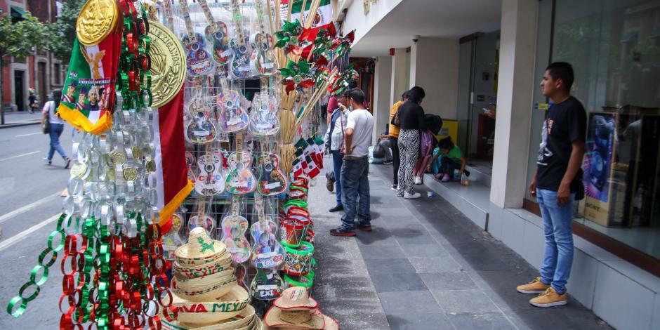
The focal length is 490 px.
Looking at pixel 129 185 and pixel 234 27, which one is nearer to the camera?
pixel 129 185

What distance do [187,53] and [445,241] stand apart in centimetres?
388

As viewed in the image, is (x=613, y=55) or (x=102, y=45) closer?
(x=102, y=45)

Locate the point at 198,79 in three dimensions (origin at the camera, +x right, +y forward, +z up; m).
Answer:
(-1.05, 3.92, 0.68)

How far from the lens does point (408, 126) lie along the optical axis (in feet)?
25.7

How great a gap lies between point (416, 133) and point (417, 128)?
0.30 ft

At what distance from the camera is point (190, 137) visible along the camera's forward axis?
3.79 m

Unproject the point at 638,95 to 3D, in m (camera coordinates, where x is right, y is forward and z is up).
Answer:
(2.72, 4.34, 0.61)

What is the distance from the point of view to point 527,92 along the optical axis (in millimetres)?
5656

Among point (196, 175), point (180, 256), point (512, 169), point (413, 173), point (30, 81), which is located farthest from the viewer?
point (30, 81)

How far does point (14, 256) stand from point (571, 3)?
660cm

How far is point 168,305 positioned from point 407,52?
11.6 meters

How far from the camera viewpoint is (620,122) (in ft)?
14.6

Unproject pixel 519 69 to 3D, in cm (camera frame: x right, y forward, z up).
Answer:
(215, 561, 108)

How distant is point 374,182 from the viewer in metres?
10.0

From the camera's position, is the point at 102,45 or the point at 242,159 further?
the point at 242,159

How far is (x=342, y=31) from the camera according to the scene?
17891 millimetres

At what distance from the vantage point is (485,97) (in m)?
9.94

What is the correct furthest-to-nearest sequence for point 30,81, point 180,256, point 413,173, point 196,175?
point 30,81 > point 413,173 > point 196,175 > point 180,256

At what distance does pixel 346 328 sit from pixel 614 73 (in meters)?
3.42

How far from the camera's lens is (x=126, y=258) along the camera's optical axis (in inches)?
97.7

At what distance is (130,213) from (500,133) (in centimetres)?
470

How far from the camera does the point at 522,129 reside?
18.8 ft
